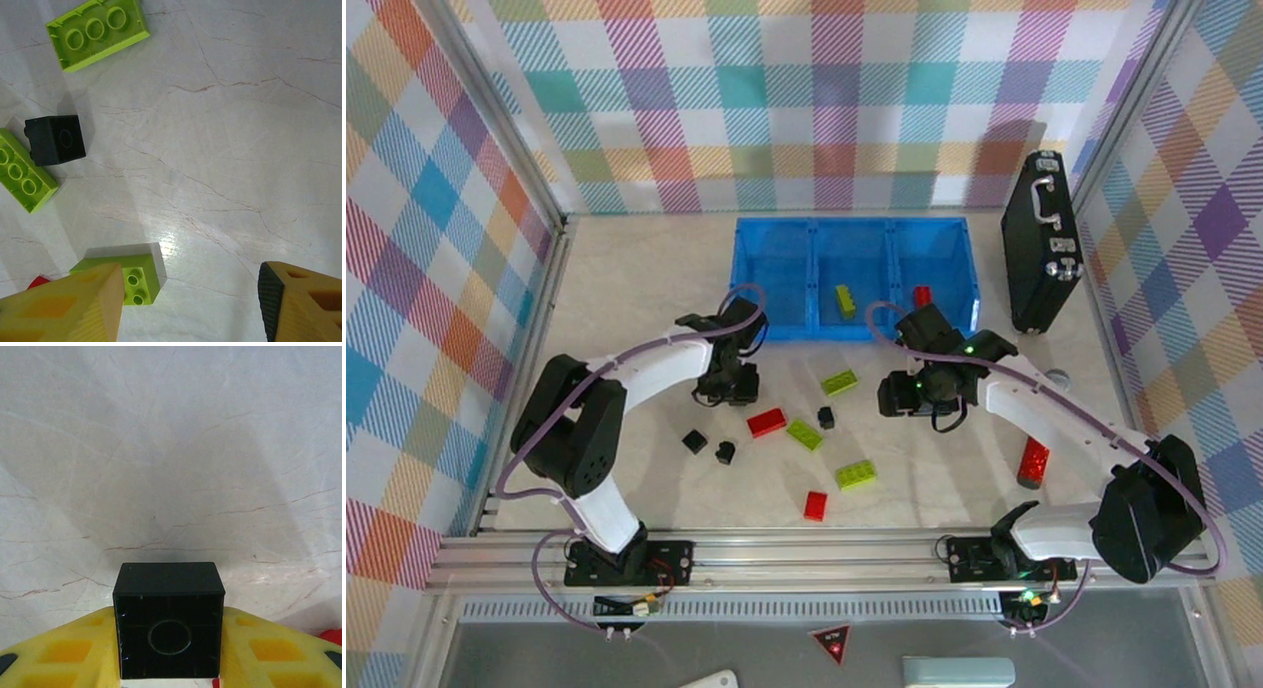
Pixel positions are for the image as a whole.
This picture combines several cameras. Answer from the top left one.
Side offset from my fingertips to the short lime brick near (137, 278), in cm? Return JSON. Use signs: + is right.
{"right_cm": -3.7}
Depth of the short lime brick near (137, 278) from the viewer, in cm? Return JSON.
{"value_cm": 19.6}
For the short lime brick near (137, 278), give the up-or-down offset from the gripper's boresight in the wrist image. In cm, please. Return JSON. Count up as positive.
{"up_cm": -8.2}
